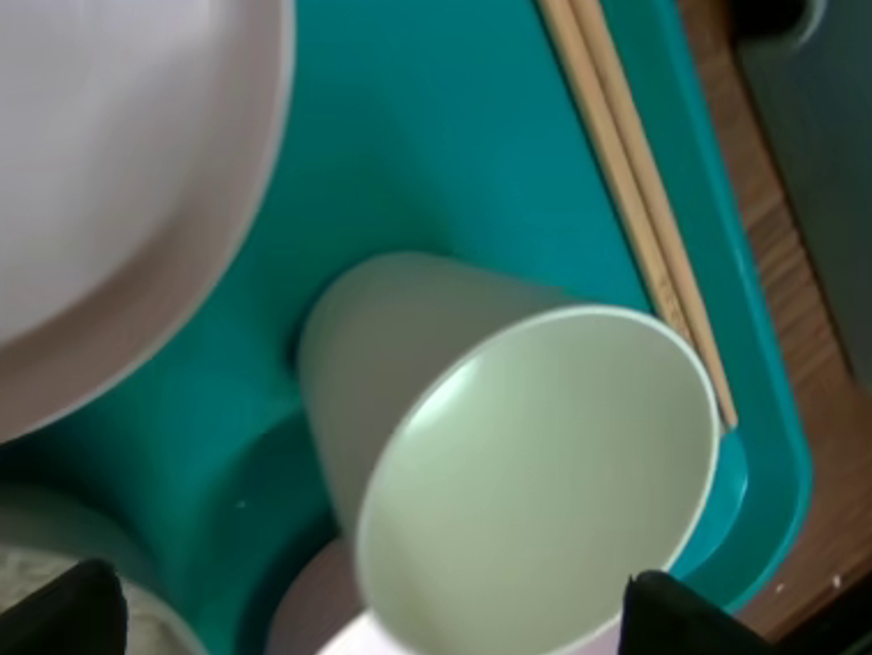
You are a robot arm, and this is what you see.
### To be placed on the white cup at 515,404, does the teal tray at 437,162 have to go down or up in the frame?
down

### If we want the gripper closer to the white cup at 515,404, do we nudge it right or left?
right

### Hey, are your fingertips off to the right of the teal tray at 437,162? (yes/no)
no

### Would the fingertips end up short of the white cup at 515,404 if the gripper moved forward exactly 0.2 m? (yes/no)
no

